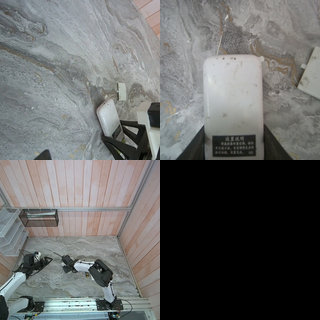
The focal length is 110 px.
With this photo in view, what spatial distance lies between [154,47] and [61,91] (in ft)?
1.71

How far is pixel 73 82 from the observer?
0.23 meters

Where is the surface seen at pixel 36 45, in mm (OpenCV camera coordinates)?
(-65, -50, 206)

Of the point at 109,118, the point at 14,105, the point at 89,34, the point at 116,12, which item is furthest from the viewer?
the point at 116,12

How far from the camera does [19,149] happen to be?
172mm

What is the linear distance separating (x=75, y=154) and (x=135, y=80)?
285 mm

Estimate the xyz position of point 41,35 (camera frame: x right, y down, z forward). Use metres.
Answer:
(-0.059, -0.068, 0.214)

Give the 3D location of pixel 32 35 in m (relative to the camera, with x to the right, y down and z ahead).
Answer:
(-0.070, -0.064, 0.206)

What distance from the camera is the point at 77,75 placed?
0.24 meters

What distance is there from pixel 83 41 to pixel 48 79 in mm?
114

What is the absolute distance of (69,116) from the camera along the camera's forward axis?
21.6 centimetres

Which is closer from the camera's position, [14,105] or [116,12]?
[14,105]

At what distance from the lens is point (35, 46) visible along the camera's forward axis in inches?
8.10

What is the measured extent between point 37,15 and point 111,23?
20.0 cm

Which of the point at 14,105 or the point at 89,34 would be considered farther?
the point at 89,34

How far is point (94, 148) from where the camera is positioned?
0.24 meters

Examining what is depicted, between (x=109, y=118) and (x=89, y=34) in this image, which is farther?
(x=89, y=34)

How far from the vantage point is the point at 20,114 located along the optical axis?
0.590 feet

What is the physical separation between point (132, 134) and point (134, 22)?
1.246 feet

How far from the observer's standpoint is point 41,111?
0.19 meters

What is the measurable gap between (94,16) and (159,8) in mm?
377

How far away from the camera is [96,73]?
269 millimetres

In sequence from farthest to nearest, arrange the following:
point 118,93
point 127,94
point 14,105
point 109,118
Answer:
point 127,94, point 118,93, point 109,118, point 14,105
